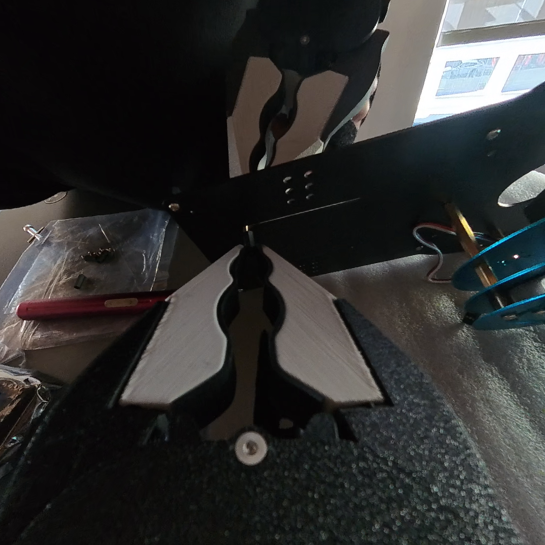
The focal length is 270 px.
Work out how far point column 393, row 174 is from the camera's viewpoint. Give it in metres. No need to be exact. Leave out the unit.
0.14
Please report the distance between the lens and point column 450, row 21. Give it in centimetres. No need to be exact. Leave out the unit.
160
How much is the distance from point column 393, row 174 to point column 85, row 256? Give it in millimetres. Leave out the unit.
310
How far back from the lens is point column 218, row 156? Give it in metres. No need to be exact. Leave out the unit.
0.26
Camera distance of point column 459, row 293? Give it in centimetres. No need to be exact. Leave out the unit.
21
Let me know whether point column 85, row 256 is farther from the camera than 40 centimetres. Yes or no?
no
